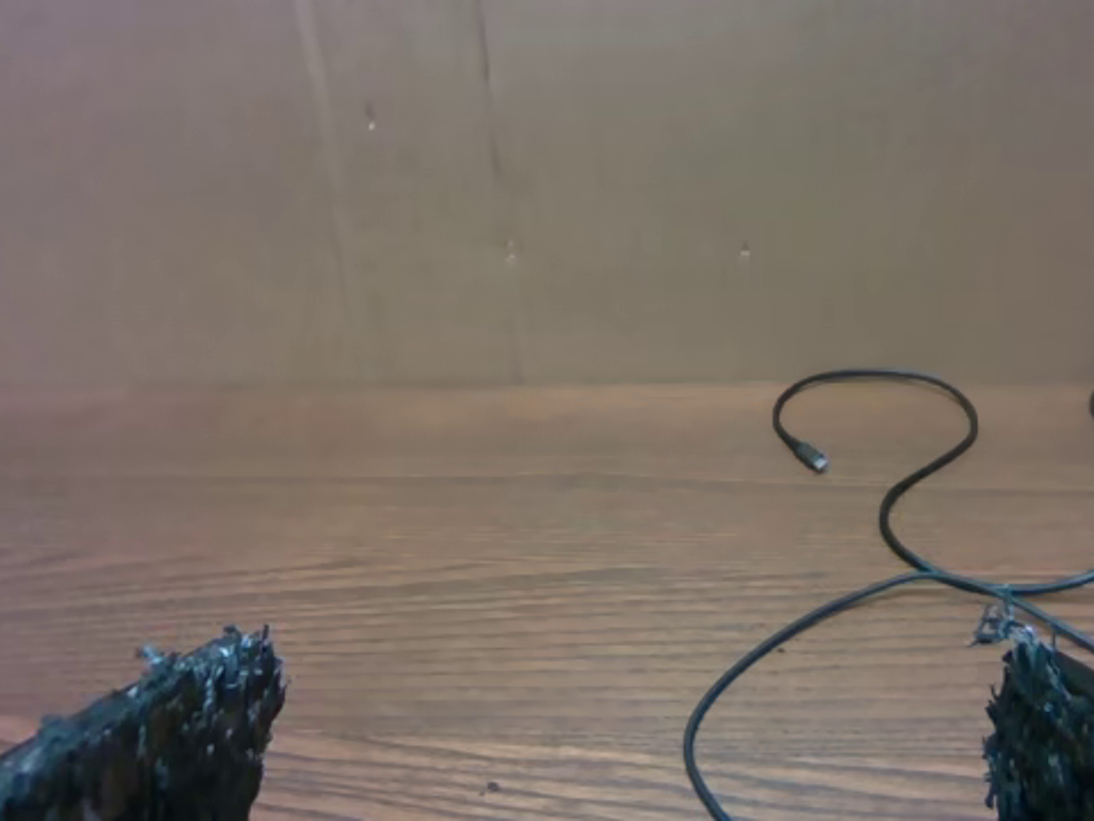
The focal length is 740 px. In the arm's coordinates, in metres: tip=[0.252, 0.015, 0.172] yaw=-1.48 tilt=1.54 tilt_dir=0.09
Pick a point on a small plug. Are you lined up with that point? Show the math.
Small plug: at (803, 448)
Where the gripper would land if it went straight down: below the image
Offset right in the image ≈ 0.101 m
Offset up in the image ≈ 0.384 m
Image right, in the arm's axes = (cos(yaw), sin(yaw)) = (cos(-1.48), sin(-1.48)) = (0.091, -0.996)
Image up, in the arm's axes = (-sin(yaw), cos(yaw)) = (0.996, 0.091)
Move = offset right × image right + offset up × image up = 0.101 × (0.091, -0.996) + 0.384 × (0.996, 0.091) = (0.392, -0.066) m
Goal = tip + move = (0.252, 0.015) + (0.392, -0.066) = (0.644, -0.051) m
Length of the move = √(0.392² + (-0.066)²) = 0.398 m
Lined up (within 0.02 m)? 0.398 ≥ 0.02, so no
